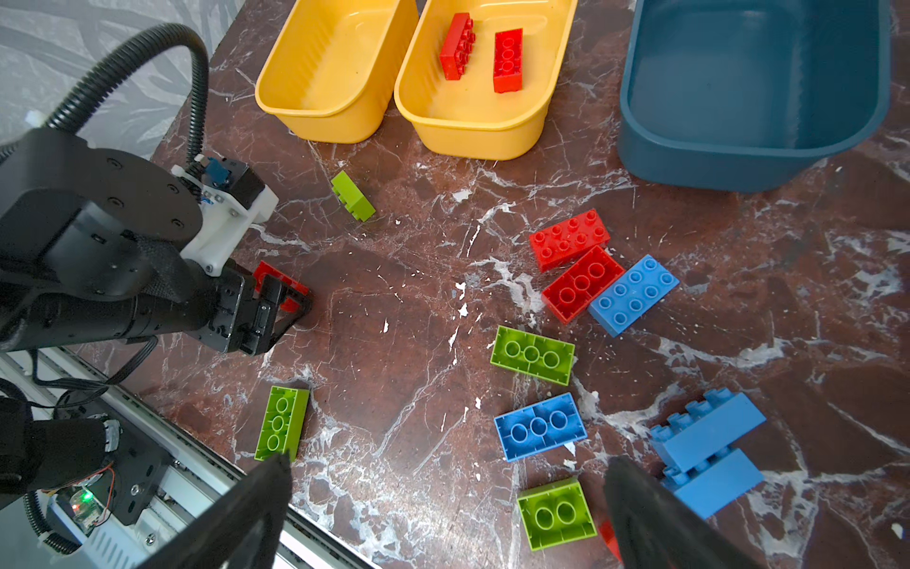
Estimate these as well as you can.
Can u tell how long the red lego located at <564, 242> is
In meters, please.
About 0.064 m.

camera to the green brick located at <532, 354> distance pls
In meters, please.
Somewhere near 0.275 m.

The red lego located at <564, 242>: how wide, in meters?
Close to 0.035 m.

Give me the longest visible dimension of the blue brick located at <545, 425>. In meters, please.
Looks like 0.066 m.

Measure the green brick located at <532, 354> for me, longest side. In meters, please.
My estimate is 0.065 m.

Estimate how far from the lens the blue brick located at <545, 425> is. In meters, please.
Maybe 0.259 m.

